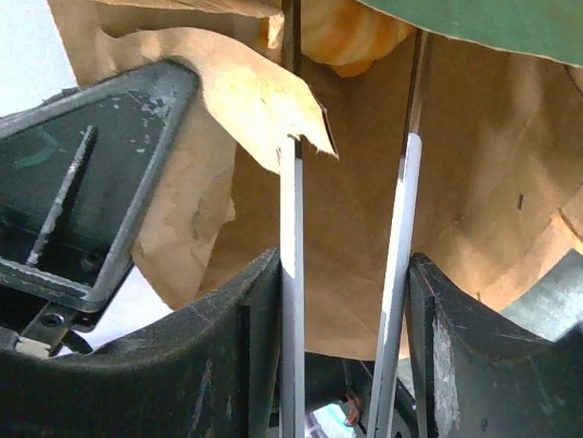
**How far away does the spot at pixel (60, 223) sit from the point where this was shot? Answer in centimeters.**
Looks like 16.6 centimeters.

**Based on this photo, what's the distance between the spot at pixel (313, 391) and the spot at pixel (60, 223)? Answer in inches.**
That's roughly 11.3 inches.

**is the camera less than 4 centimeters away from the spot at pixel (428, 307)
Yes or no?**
No.

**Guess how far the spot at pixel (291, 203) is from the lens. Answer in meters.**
Its depth is about 0.131 meters.

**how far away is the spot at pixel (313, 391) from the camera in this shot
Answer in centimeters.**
I'd say 39.8 centimeters.

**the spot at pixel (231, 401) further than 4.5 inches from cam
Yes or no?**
No.

